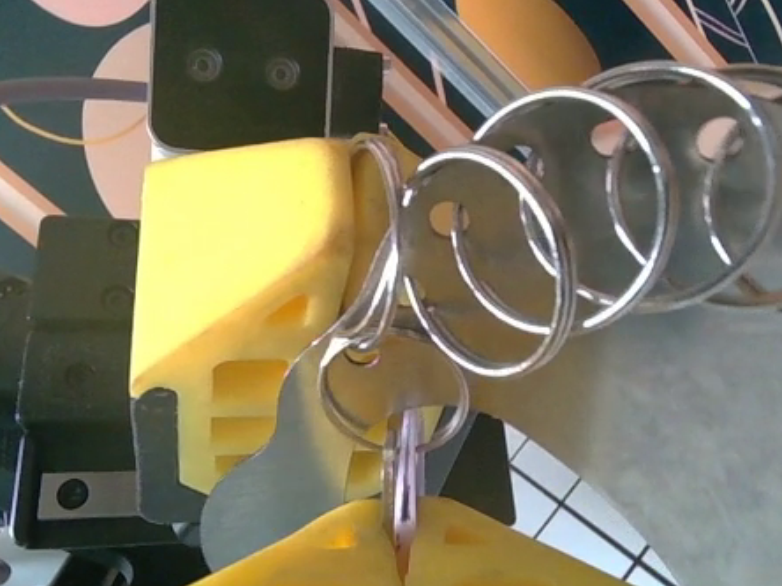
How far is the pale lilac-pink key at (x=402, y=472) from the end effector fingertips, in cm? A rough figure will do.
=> 1 cm
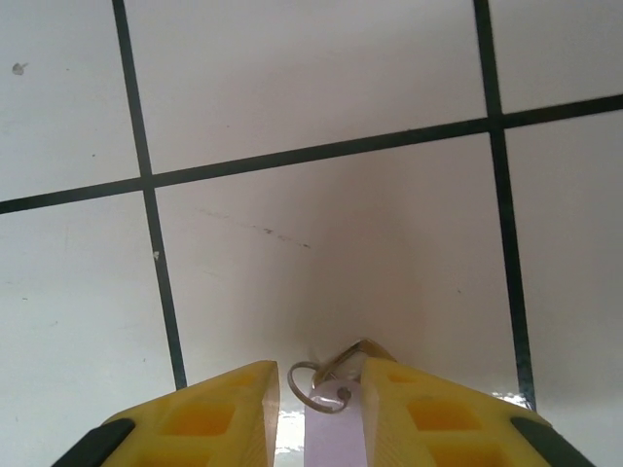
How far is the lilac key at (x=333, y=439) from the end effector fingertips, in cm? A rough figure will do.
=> 3 cm
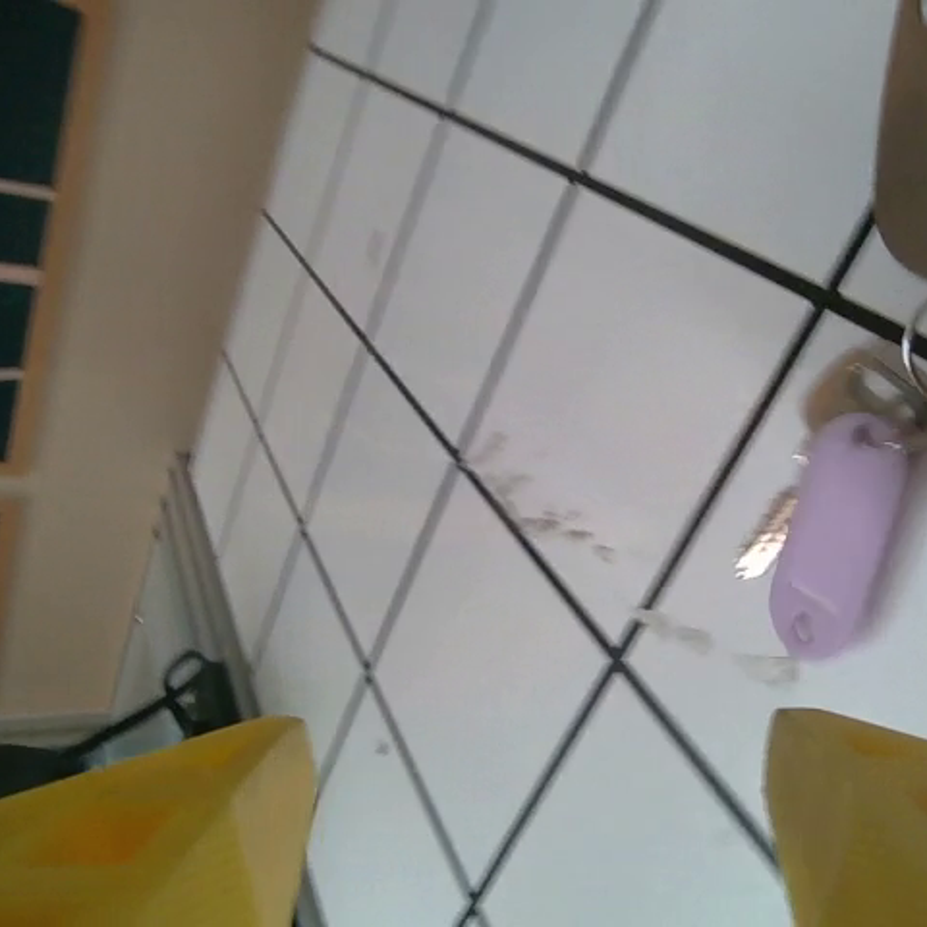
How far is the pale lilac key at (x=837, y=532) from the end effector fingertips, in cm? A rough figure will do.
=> 9 cm
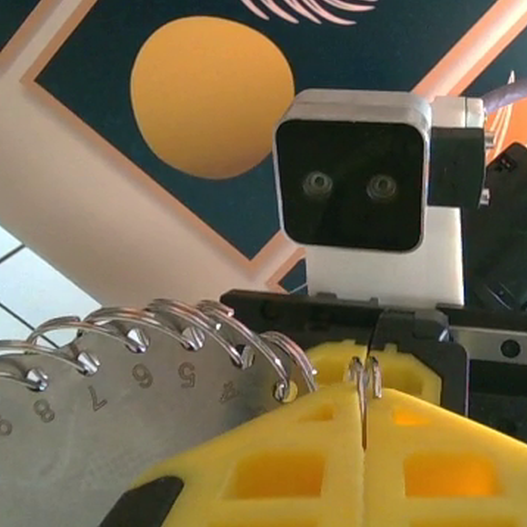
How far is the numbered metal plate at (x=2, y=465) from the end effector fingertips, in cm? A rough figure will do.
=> 8 cm
